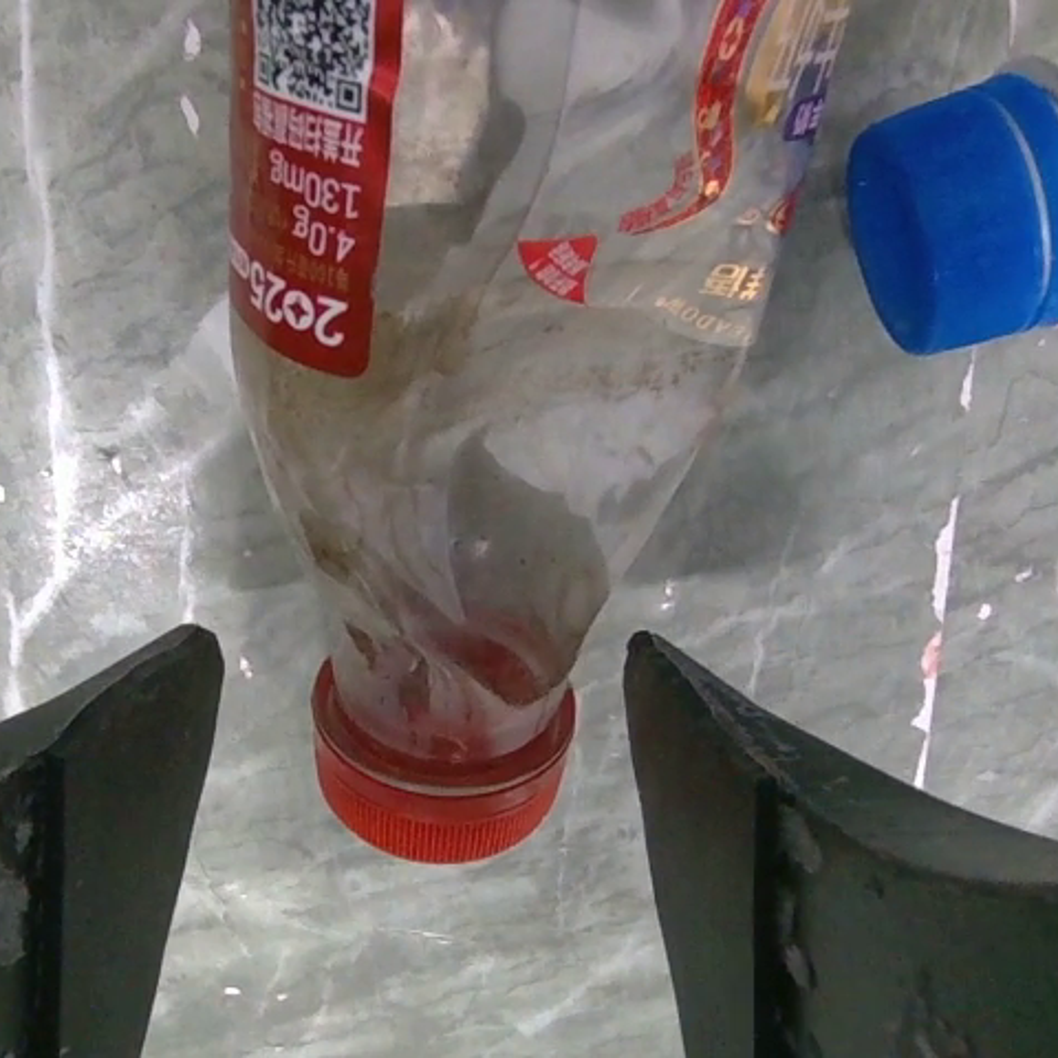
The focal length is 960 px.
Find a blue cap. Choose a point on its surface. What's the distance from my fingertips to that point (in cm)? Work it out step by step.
Where the fingertips would meet: pixel (419, 647), depth ≈ 14.9 cm
Blue cap: pixel (970, 188), depth ≈ 10.4 cm
Forward = object depth − fingertip depth = 10.4 − 14.9 = -4.5 cm
Right of the fingertips ≈ 6.3 cm
Down from the fingertips ≈ -5.6 cm
Straight-line distance = √(forward² + right² + down²) = √((-4.5)² + 6.3² + (-5.6)²) = 9.6 cm
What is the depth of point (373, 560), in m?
0.106
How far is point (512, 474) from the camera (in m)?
0.104
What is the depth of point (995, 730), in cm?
18.4
